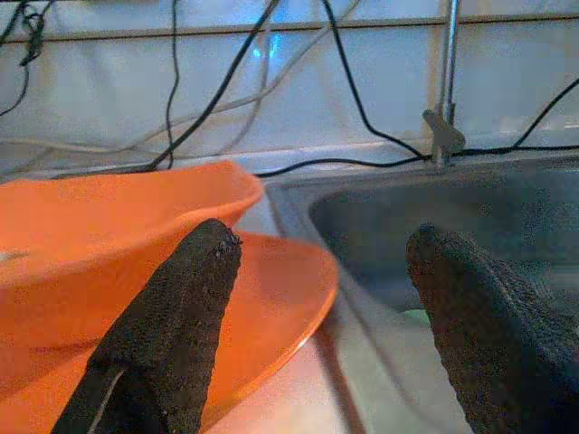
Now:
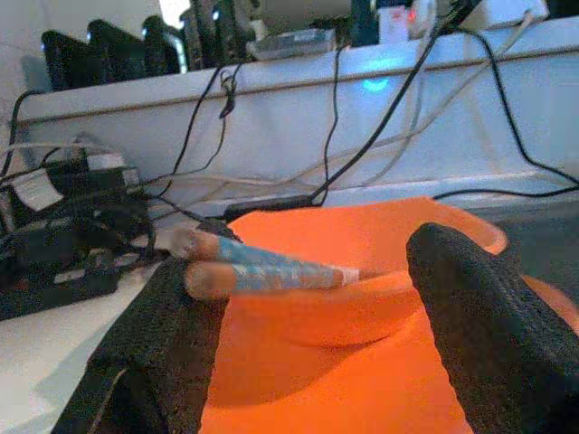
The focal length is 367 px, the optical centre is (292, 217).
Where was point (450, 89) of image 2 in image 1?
[300, 53]
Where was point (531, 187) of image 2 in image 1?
[380, 157]
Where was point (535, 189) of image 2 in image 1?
[383, 159]
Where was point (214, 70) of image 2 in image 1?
[17, 4]
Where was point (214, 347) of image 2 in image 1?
on the gripper
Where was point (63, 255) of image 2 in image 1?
out of view
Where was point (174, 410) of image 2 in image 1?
on the gripper
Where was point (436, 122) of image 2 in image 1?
[287, 87]
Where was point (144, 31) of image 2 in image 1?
out of view
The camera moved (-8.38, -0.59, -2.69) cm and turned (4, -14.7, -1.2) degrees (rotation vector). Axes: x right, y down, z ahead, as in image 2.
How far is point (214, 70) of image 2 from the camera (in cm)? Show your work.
Same point in image 1: (17, 4)
Lens distortion: small
Without the rotation = (17, 4) rotated by (-4, 14.7, 1.2) degrees = (152, 58)
Parallax in x = 152 − 214 = -62 px
Pixels from centre = 152 − 292 = -140 px
Depth = (focal length × move right − pixels from centre × move ahead) ÷ parallax = (367 × (-8.38) − (-140) × (-2.69)) ÷ (-62) = (-3075.46 − 376.6) ÷ (-62) = -3452.06 ÷ (-62) = 55.7 cm
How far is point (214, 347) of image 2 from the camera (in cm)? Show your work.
Same point in image 1: it moves with the camera, so can't triangulate
Depth ≈ 8.2 cm
